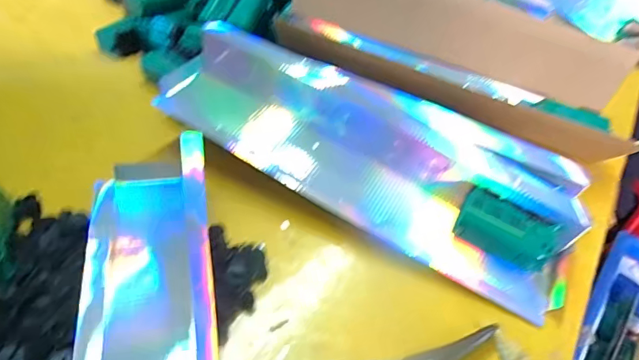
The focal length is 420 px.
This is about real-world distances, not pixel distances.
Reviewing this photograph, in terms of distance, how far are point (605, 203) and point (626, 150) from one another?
0.070m

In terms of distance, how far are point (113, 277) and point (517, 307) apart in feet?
1.209

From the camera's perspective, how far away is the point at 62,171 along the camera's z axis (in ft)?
1.610

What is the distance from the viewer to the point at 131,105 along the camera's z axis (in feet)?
1.969

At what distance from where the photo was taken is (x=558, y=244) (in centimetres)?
40.8

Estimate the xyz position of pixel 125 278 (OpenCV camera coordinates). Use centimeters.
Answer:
(-17.0, 8.6, 36.8)

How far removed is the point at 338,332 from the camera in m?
0.388

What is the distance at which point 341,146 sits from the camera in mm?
492

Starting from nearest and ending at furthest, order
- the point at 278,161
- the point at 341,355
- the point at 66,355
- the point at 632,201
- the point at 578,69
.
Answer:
1. the point at 66,355
2. the point at 341,355
3. the point at 278,161
4. the point at 578,69
5. the point at 632,201

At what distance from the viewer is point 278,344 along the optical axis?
1.190 feet

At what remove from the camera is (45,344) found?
328 millimetres

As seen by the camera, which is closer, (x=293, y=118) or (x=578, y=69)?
(x=293, y=118)

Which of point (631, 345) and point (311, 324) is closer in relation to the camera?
point (311, 324)

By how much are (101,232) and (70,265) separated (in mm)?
38

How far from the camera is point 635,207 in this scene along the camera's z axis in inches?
40.87

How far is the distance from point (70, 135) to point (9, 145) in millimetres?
66

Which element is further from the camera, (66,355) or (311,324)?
(311,324)

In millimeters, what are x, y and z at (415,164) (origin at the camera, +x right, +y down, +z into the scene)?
(109, -18, 476)

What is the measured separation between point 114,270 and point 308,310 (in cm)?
17.7

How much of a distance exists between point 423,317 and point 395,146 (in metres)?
0.189

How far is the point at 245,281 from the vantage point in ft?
1.263

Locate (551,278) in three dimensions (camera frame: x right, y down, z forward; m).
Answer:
(0.230, 0.098, 0.418)

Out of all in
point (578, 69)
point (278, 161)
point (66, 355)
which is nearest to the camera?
point (66, 355)
